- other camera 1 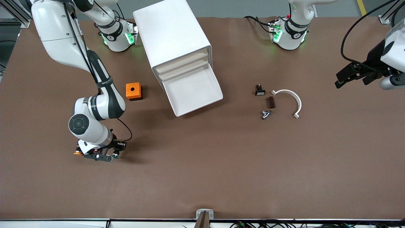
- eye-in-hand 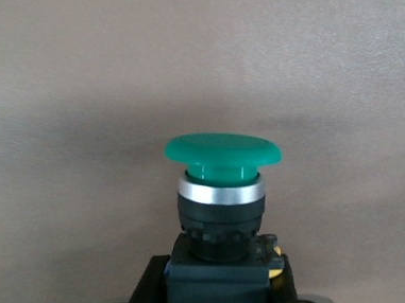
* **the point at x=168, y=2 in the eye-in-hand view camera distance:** 176mm
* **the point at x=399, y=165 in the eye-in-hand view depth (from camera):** 177mm
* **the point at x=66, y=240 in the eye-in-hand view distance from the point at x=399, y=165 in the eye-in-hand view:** 154mm
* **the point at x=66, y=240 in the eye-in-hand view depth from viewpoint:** 195mm
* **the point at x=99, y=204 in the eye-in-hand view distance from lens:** 192mm
